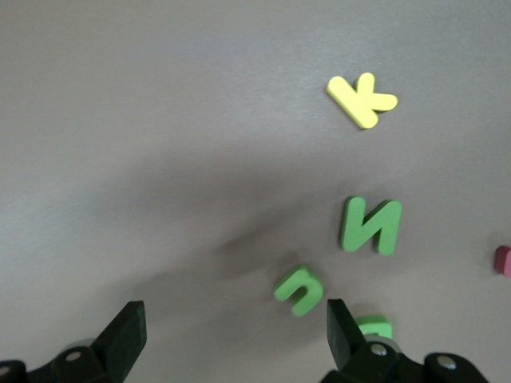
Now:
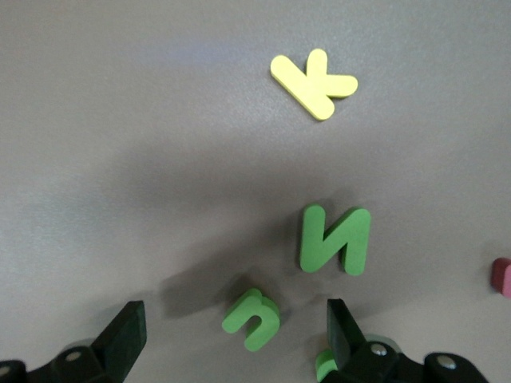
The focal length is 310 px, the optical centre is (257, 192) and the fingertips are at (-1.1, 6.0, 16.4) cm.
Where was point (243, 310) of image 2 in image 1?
[292, 282]
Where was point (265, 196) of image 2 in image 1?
[312, 189]
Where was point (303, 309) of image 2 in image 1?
[342, 282]
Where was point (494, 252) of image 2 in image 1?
[498, 241]
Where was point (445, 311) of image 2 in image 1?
[456, 288]
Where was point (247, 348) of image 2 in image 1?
[294, 313]
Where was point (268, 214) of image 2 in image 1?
[316, 203]
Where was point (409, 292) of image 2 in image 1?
[428, 271]
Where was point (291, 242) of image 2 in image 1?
[335, 226]
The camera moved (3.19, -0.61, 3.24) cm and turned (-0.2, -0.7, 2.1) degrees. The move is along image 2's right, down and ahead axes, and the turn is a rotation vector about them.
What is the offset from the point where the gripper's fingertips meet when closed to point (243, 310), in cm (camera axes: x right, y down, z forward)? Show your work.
Same point in image 1: (292, 282)
Lens distortion: small
Corrected for the turn = (292, 282) rotated by (0.2, 0.7, -2.1) degrees = (299, 280)
Shift in x = 299 - 243 = 56 px
Pixels from centre = 299 - 257 = 42 px
Depth = (focal length * move right - pixels from centre * move ahead) / shift = (310 * 3.19 - 42 * 3.24) / 56 = (988.9 - 136.08) / 56 = 852.82 / 56 = 15.2 cm
Right of the camera = (x - centre x) * depth / focal length = (243 - 257) * 15.2 / 310 = -0.7 cm
Down from the camera = (y - centre y) * depth / focal length = (310 - 192) * 15.2 / 310 = 5.8 cm
Offset = (right, down, depth) - fingertips = (-0.7, 5.8, 15.2) - (-1.1, 6.0, 16.4) = (0.4, -0.2, -1.2) cm
Would the fingertips close on that exact spot? yes
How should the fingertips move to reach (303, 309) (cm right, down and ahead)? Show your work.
Same point in image 1: (342, 282)
Lens distortion: small
Corrected for the turn = (342, 282) rotated by (0.2, 0.7, -2.1) degrees = (349, 278)
Shift in x = 349 - 303 = 46 px
Pixels from centre = 349 - 257 = 92 px
Depth = (focal length * move right - pixels from centre * move ahead) / shift = (310 * 3.19 - 92 * 3.24) / 46 = (988.9 - 298.08) / 46 = 690.82 / 46 = 15.0 cm
Right of the camera = (x - centre x) * depth / focal length = (303 - 257) * 15.0 / 310 = 2.2 cm
Down from the camera = (y - centre y) * depth / focal length = (309 - 192) * 15.0 / 310 = 5.7 cm
Offset = (right, down, depth) - fingertips = (2.2, 5.7, 15.0) - (-1.1, 6.0, 16.4) = (3.3, -0.3, -1.4) cm
Would the fingertips close on that exact spot? maybe
